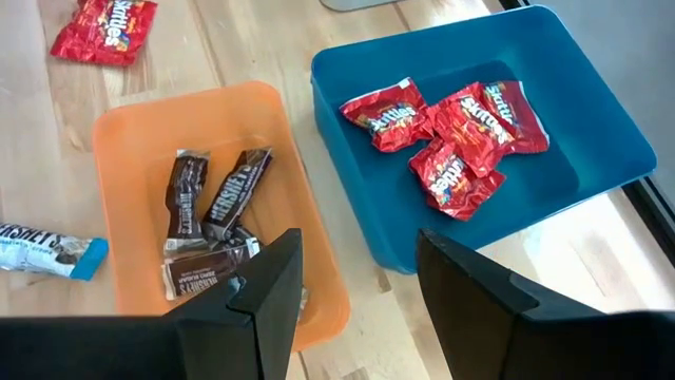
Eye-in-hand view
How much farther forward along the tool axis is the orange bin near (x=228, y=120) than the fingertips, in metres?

Around 0.185 m.

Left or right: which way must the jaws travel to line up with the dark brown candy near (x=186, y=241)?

Left.

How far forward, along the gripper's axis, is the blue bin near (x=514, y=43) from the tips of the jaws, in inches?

Around 11.7 in.

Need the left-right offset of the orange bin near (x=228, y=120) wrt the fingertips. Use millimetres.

100 mm to the left.

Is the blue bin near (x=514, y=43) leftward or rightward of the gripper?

Right.

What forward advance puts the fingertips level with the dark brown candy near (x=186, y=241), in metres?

Around 0.131 m.

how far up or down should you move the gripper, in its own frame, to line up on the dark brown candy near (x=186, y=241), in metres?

0.072 m down.

